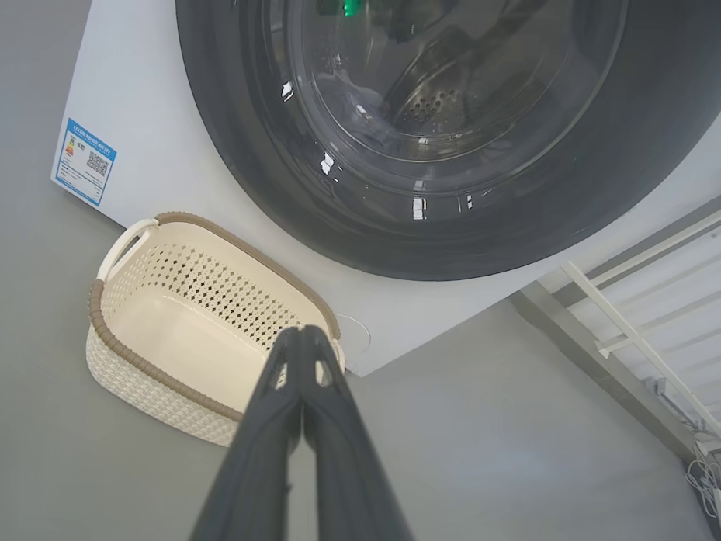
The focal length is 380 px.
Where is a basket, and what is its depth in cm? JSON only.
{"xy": [196, 299], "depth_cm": 53.3}
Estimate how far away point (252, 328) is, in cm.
55.5
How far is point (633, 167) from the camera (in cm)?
31.6
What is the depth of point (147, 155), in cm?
43.3
